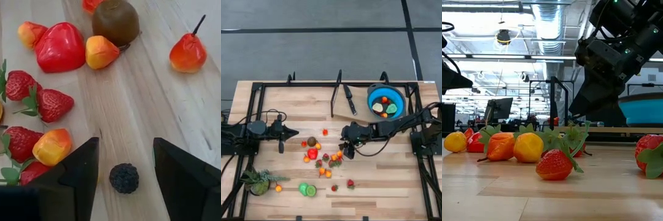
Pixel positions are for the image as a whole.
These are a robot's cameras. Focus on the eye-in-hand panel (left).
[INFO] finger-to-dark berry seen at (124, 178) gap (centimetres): 4.8
